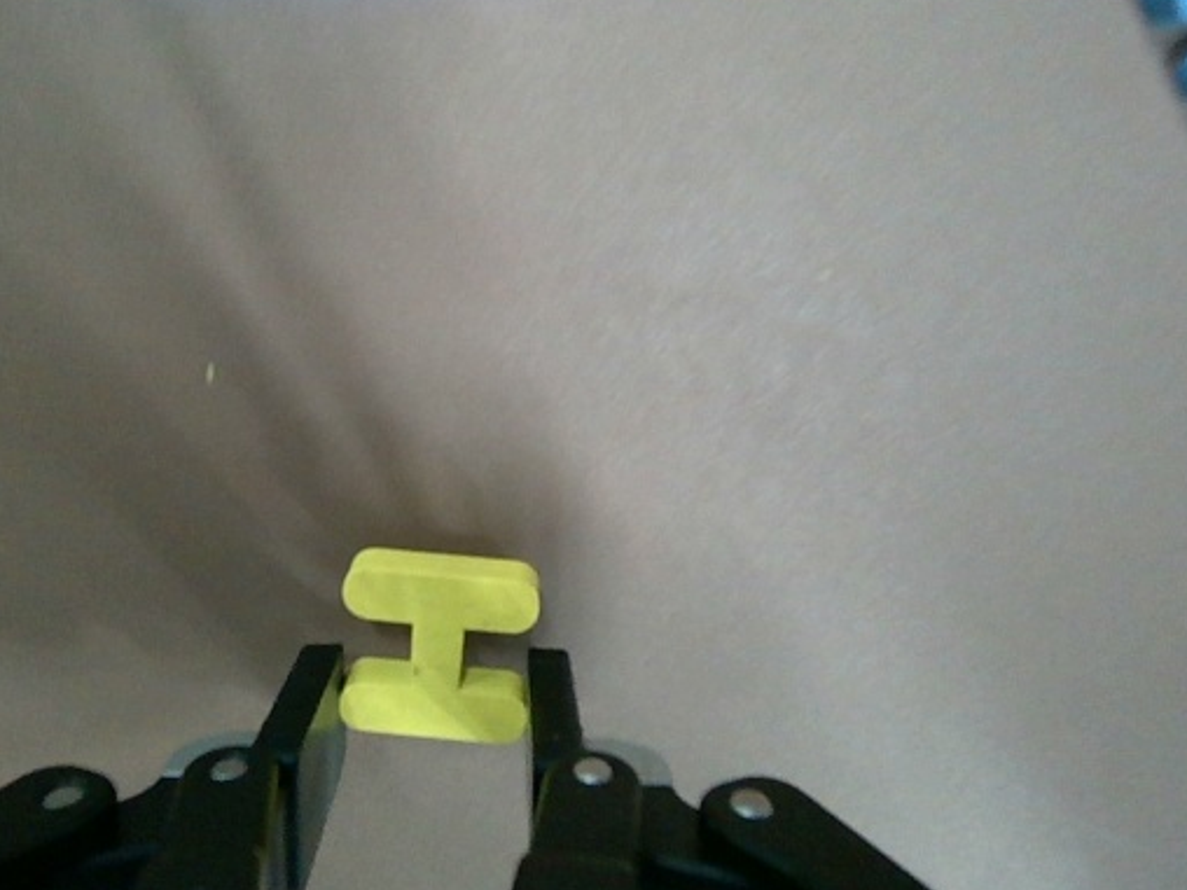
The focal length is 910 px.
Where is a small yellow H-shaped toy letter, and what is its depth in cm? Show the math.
Pixel: (435, 643)
Edges: (428, 739), (445, 555)
Apparent size = sqrt((445 - 428)^2 + (739 - 555)^2) = 185 px
True size: about 3.0 cm
Distance from the camera = focal length * true size / apparent size = 910 * 3.0 / 185 = 14.8 cm
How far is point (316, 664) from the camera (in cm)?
15.2
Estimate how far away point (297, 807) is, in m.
0.126
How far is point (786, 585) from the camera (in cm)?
16.3
